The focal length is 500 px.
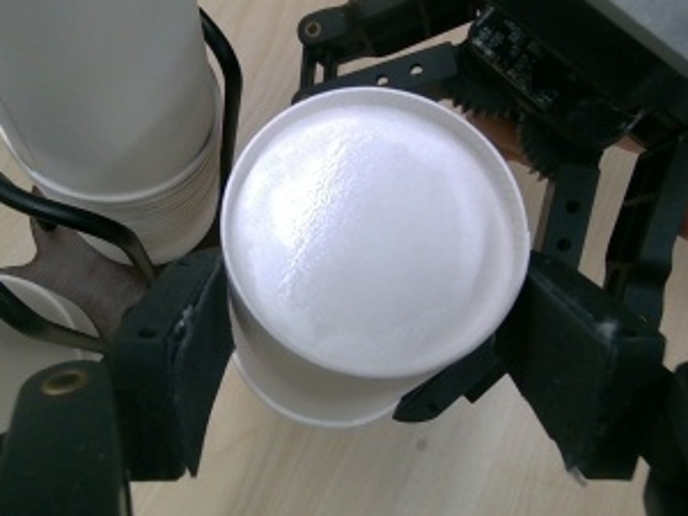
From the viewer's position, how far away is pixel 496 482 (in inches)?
11.27

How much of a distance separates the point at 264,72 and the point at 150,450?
28.1 cm

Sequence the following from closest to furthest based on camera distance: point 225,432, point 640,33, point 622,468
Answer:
1. point 622,468
2. point 640,33
3. point 225,432

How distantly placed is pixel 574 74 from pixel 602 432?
97 mm

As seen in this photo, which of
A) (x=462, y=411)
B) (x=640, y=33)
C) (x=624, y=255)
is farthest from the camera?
(x=462, y=411)

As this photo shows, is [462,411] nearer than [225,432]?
No

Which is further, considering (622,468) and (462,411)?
(462,411)

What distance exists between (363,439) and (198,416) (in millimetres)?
209

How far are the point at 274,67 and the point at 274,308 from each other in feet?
0.882

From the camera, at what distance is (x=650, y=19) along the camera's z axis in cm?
10.1

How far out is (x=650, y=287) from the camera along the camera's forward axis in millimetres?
131

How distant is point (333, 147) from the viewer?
0.088 metres

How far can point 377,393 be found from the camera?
0.090 m

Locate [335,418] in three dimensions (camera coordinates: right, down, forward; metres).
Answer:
(-0.002, 0.044, 0.138)

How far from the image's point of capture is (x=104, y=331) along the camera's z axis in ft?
0.796

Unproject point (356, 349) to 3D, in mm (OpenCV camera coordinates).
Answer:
(2, 14, 78)

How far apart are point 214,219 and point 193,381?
0.196 metres

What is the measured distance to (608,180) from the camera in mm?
357

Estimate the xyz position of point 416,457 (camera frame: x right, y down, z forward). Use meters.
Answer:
(0.039, 0.110, 0.278)

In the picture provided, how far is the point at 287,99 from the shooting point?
12.17 inches

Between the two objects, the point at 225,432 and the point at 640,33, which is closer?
the point at 640,33

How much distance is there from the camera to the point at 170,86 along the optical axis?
13.5cm

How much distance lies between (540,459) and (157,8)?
29.9cm
